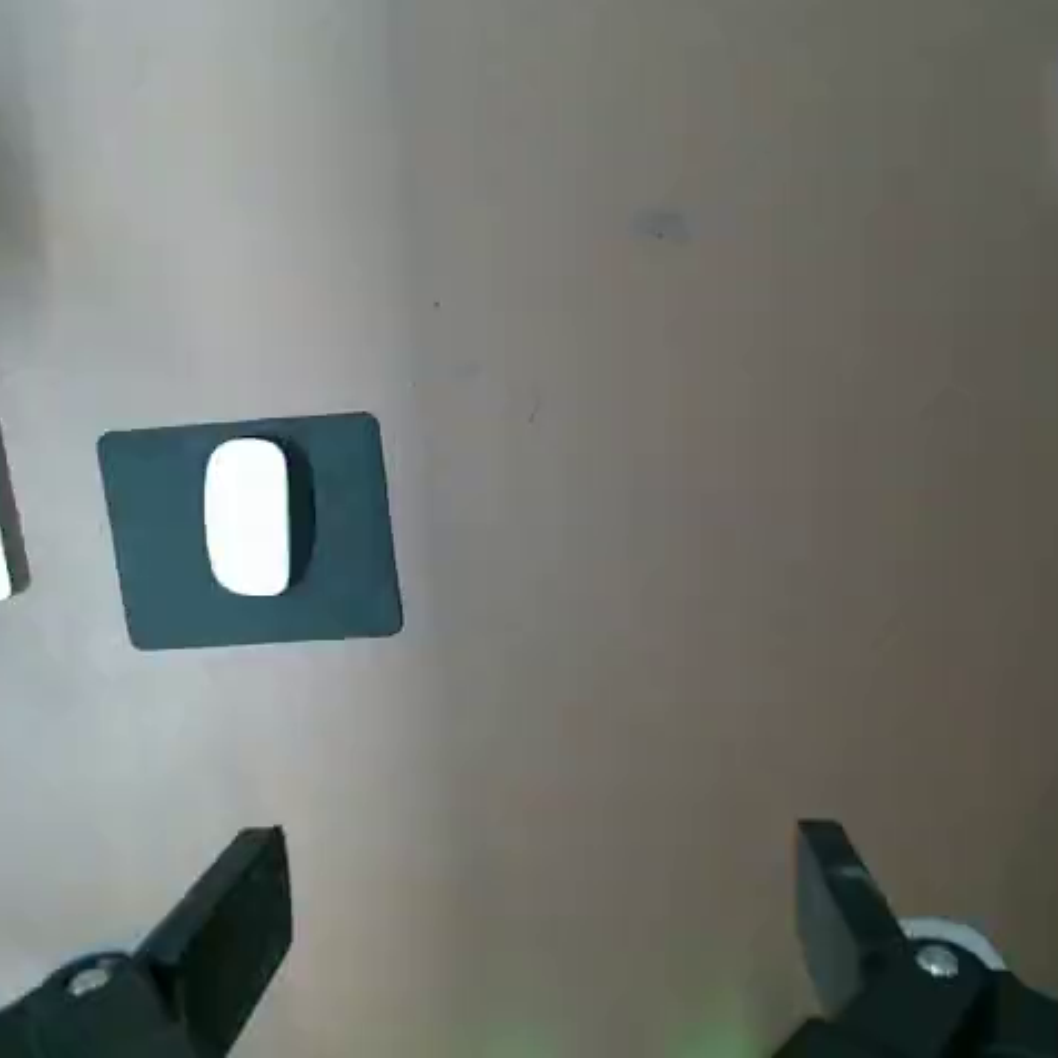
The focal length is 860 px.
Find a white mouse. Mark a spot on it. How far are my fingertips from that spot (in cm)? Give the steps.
Where the fingertips would meet: at (549, 829), depth ≈ 15.6 cm
White mouse: at (245, 481), depth ≈ 59.8 cm
Ahead = object depth - fingertip depth = 59.8 - 15.6 = 44.2 cm
Right of the fingertips ≈ -23.6 cm
Down from the fingertips ≈ -8.7 cm
Distance = sqrt(ahead^2 + right^2 + down^2) = sqrt(44.2^2 + (-23.6)^2 + (-8.7)^2) = 50.9 cm
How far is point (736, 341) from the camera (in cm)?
58.7
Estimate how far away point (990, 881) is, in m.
0.639
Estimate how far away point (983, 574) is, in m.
0.604
